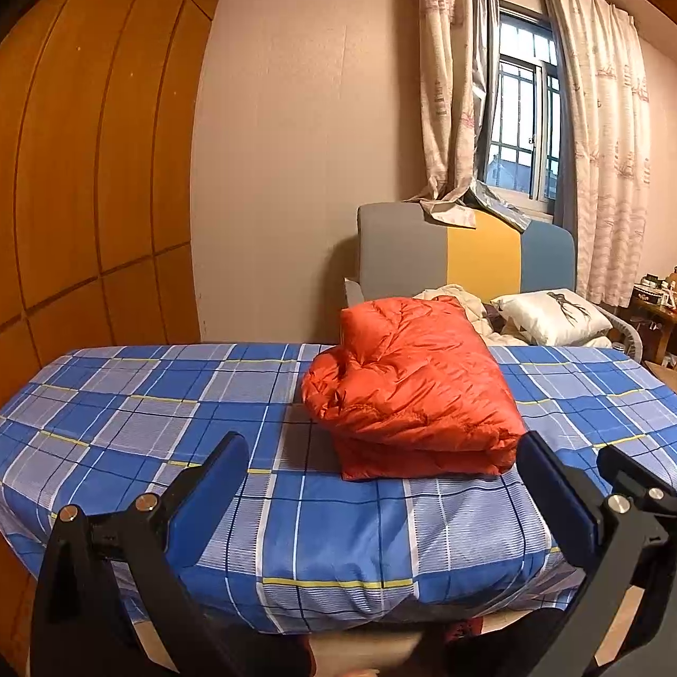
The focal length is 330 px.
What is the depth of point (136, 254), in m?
1.04
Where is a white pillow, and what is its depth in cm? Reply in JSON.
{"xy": [554, 316], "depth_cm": 112.1}
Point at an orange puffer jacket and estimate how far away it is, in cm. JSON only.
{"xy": [411, 397], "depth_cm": 36.0}
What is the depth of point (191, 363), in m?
0.65
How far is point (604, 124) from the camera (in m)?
1.19
